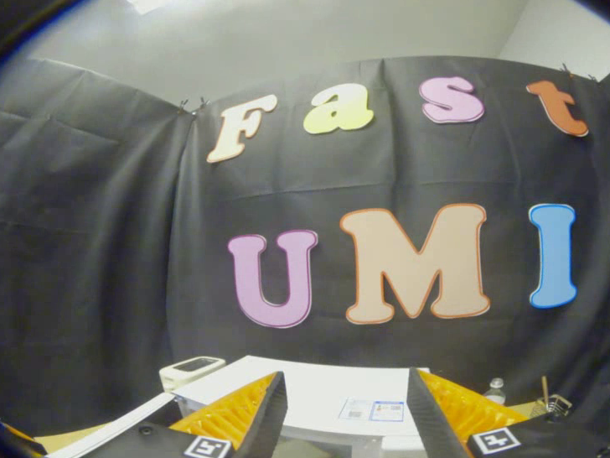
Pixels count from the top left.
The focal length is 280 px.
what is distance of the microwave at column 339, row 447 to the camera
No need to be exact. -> 25 cm.
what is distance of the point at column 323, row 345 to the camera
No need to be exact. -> 62 cm.
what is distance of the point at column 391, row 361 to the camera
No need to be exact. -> 55 cm.
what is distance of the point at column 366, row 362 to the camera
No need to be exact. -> 57 cm.
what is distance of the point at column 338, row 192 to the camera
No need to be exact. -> 68 cm.
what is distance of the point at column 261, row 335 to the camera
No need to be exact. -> 69 cm.
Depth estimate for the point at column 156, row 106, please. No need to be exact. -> 88 cm.
